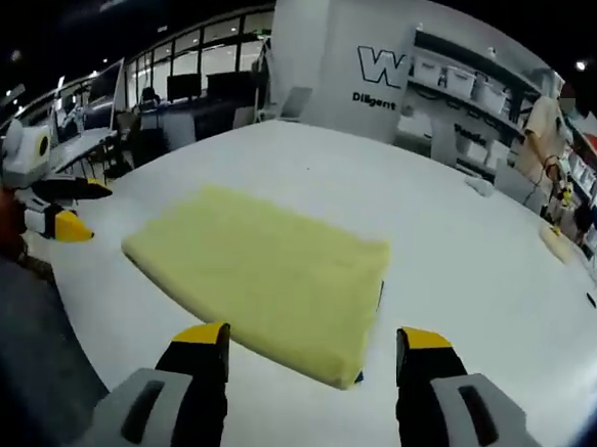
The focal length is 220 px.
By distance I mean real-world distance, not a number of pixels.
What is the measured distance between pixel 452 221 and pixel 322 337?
427mm

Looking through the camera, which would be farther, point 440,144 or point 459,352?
point 440,144

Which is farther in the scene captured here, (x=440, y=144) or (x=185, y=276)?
(x=440, y=144)

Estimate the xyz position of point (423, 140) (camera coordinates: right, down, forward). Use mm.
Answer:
(1168, -792, 1685)

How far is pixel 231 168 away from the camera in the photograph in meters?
0.525

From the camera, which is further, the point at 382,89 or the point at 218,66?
the point at 218,66

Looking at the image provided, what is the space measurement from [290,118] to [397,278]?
2187 millimetres

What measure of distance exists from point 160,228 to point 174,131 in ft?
7.152

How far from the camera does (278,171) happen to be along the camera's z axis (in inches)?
20.74

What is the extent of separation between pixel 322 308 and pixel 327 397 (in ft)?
0.336

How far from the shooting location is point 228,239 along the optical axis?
0.306 meters

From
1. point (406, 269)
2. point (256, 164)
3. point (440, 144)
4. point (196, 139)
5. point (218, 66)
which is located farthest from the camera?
point (218, 66)

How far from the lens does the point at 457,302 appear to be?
0.241 meters

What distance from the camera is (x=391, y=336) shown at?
0.205 meters

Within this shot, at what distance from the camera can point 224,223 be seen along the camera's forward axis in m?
0.335

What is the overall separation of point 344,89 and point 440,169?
2.005 m

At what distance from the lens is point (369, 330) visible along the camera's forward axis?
206 millimetres

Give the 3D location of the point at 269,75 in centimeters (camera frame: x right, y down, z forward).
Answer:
(-34.8, -174.7, 209.2)

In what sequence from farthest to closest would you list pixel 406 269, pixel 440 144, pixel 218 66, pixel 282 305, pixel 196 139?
pixel 218 66, pixel 196 139, pixel 440 144, pixel 406 269, pixel 282 305

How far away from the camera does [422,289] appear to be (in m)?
0.261

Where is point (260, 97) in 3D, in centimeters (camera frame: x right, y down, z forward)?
(-47.1, -154.1, 229.5)

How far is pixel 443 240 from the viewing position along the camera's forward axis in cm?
35.9

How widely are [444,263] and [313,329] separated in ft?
0.855
